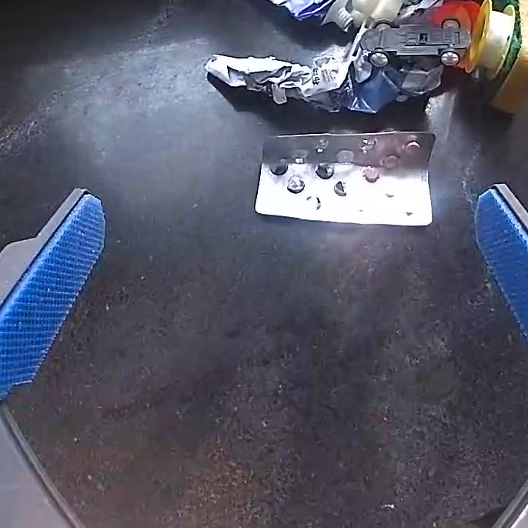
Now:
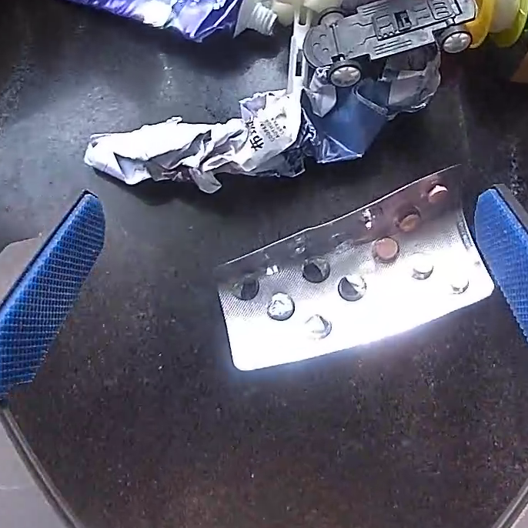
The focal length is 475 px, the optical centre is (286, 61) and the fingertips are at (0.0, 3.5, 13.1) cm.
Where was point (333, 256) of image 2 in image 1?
[338, 166]
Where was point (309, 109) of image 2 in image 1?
[352, 74]
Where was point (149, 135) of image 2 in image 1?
[252, 62]
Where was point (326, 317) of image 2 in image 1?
[321, 200]
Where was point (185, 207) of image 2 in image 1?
[257, 116]
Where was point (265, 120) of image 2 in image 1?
[325, 70]
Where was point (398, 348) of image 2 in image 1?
[357, 235]
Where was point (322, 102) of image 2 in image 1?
[362, 74]
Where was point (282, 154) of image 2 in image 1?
[328, 92]
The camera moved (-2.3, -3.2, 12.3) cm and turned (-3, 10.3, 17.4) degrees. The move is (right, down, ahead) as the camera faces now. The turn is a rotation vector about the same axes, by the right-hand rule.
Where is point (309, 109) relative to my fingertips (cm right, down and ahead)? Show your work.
In image 1: (352, 74)
Lens distortion: small
Without the rotation = (352, 74) rotated by (3, -10.3, -17.4) degrees = (265, 42)
Parallax in y = 42 - 109 = -67 px
Pixels from centre = 42 - 61 = -19 px
Depth = (focal length · move down - pixels from centre · move ahead) / parallax = (475 · (-3.2) - (-19) · 12.3) / (-67) = (-1520 - (-233.7)) / (-67) = -1286.3 / (-67) = 19.2 cm
Right of the camera = (x - centre x) · depth / focal length = (309 - 286) · 19.2 / 475 = 0.9 cm
Down from the camera = (y - centre y) · depth / focal length = (109 - 61) · 19.2 / 475 = 1.9 cm
Offset = (right, down, depth) - fingertips = (0.9, 1.9, 19.2) - (0.0, 3.5, 13.1) = (0.9, -1.6, 6.1) cm
Is that point where the fingertips would close? no
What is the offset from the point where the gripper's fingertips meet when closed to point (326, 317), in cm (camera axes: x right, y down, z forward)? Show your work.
In image 1: (321, 200)
Lens distortion: too large to triangulate
Depth ≈ 16.8 cm
Right of the camera ≈ 1.6 cm
Down from the camera ≈ 10.1 cm
Offset = (right, down, depth) - fingertips = (1.6, 10.1, 16.8) - (0.0, 3.5, 13.1) = (1.6, 6.6, 3.7) cm
Is that point where the fingertips would close? no
